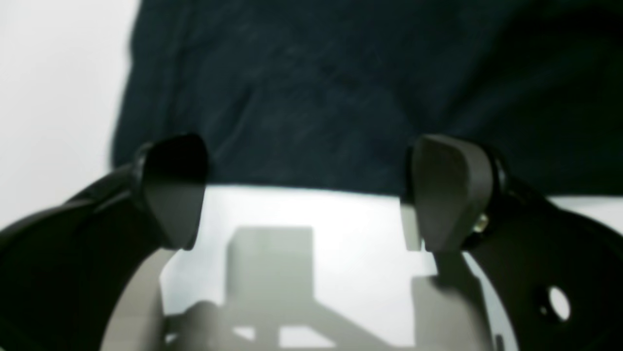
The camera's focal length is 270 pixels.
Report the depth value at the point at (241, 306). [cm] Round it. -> 10 centimeters
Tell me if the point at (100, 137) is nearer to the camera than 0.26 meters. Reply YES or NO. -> YES
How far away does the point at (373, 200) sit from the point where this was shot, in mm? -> 109 millimeters
